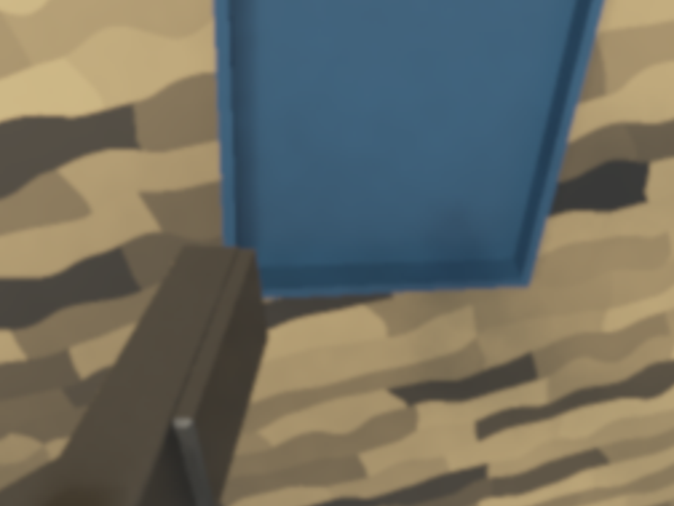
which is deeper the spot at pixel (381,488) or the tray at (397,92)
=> spot at pixel (381,488)
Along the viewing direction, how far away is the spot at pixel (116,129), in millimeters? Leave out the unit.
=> 198
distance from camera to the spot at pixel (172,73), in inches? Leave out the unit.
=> 7.4
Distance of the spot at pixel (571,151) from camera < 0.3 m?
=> Yes
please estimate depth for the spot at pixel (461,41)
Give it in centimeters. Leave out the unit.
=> 18.5
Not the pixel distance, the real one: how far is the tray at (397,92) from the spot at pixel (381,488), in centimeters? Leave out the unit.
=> 17.7
